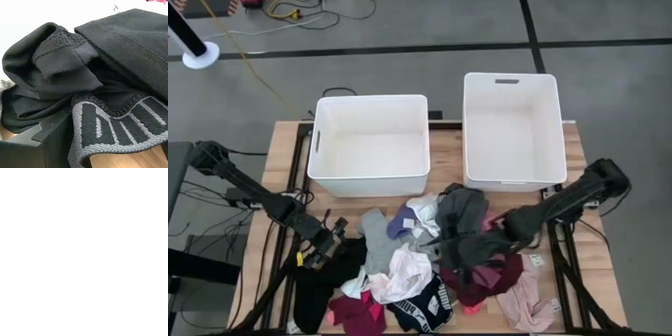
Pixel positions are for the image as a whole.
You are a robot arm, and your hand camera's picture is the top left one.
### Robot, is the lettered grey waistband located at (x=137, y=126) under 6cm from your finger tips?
Yes.

